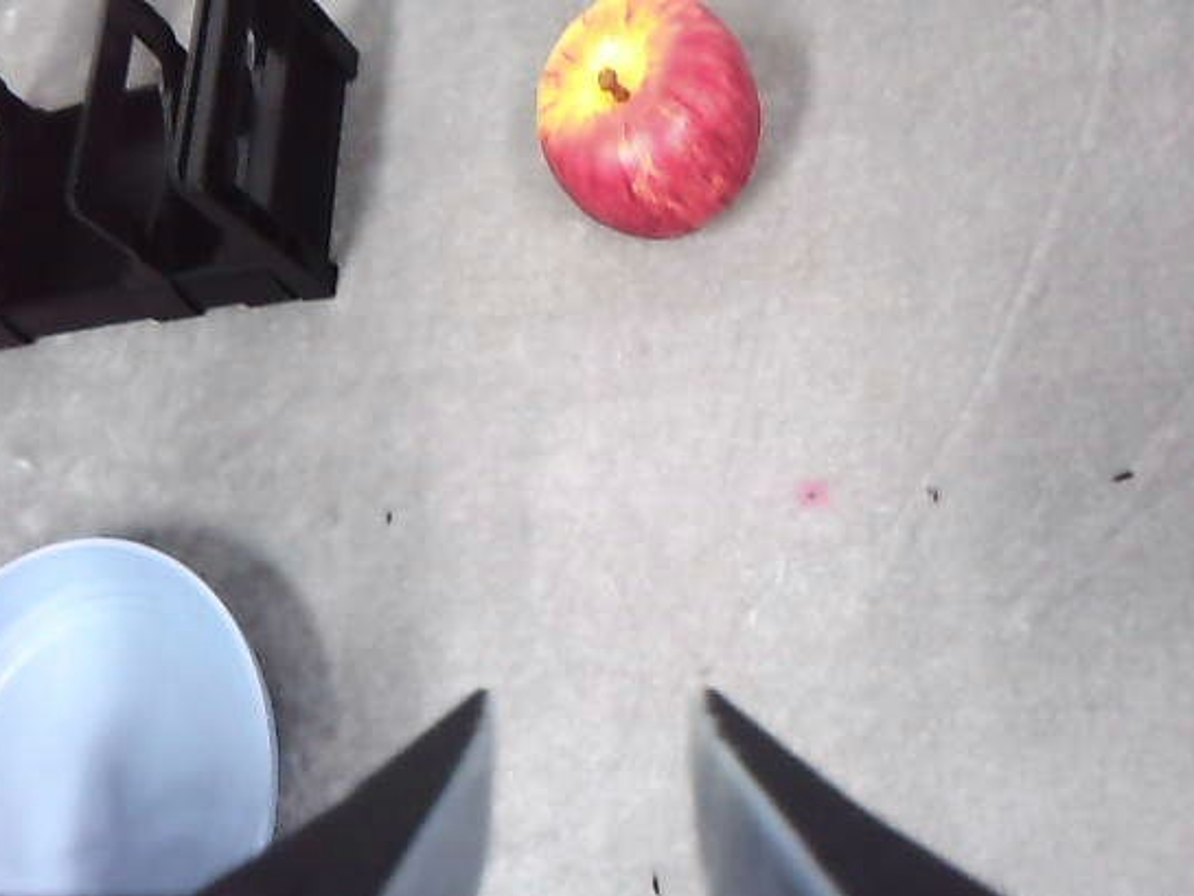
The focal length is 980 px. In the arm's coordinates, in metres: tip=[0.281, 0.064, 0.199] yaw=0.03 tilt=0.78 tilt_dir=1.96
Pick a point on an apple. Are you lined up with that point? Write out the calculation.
Apple: pixel (649, 115)
Spot straight below the gripper: (799, 808)
Gap right in the image ≈ -0.025 m
Gap up in the image ≈ 0.206 m
Image right, in the arm's axes = (cos(yaw), sin(yaw)) = (cos(0.03), sin(0.03)) = (1.000, 0.030)
Image up, in the arm's axes = (-sin(yaw), cos(yaw)) = (-0.030, 1.000)
Move = gap right × image right + gap up × image up = -0.025 × (1.000, 0.030) + 0.206 × (-0.030, 1.000) = (-0.031, 0.205) m
Goal = tip + move = (0.281, 0.064) + (-0.031, 0.205) = (0.250, 0.269) m
Distance to move = √((-0.031)² + 0.205²) = 0.207 m
Lined up (within 0.02 m)? 0.207 ≥ 0.02, so no
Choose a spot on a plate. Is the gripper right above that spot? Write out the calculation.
Plate: pixel (69, 726)
Spot straight below the gripper: (799, 808)
Gap right in the image ≈ -0.300 m
Gap up in the image ≈ 0.037 m
Image right, in the arm's axes = (cos(yaw), sin(yaw)) = (cos(0.03), sin(0.03)) = (1.000, 0.030)
Image up, in the arm's axes = (-sin(yaw), cos(yaw)) = (-0.030, 1.000)
Move = gap right × image right + gap up × image up = -0.300 × (1.000, 0.030) + 0.037 × (-0.030, 1.000) = (-0.301, 0.028) m
Goal = tip + move = (0.281, 0.064) + (-0.301, 0.028) = (-0.020, 0.092) m
Distance to move = √((-0.301)² + 0.028²) = 0.302 m
Lined up (within 0.02 m)? 0.302 ≥ 0.02, so no
